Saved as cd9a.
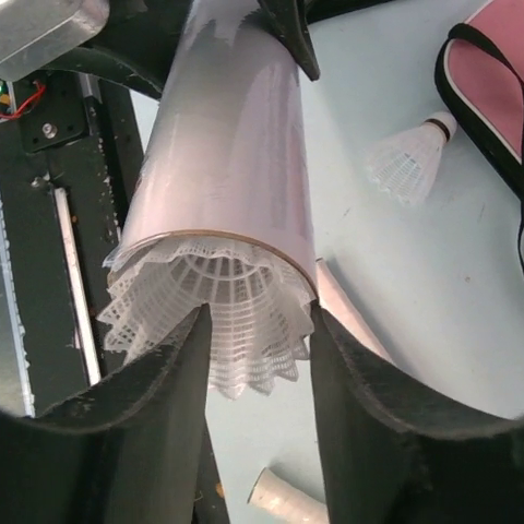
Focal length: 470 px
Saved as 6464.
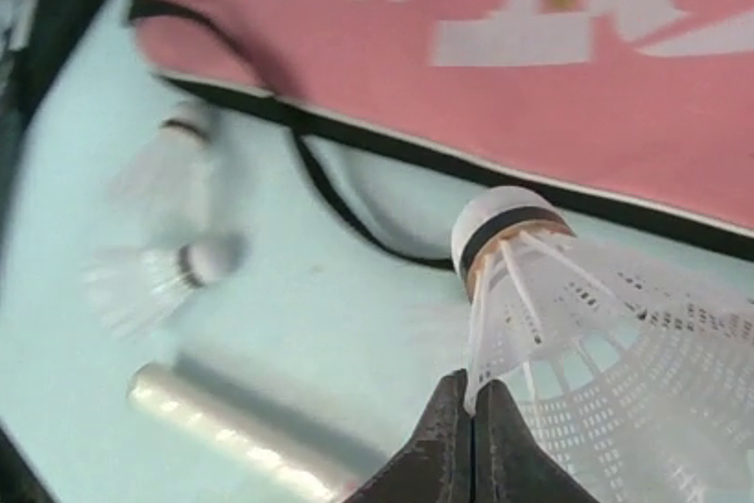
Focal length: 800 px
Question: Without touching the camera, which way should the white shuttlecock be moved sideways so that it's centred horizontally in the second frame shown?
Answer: right

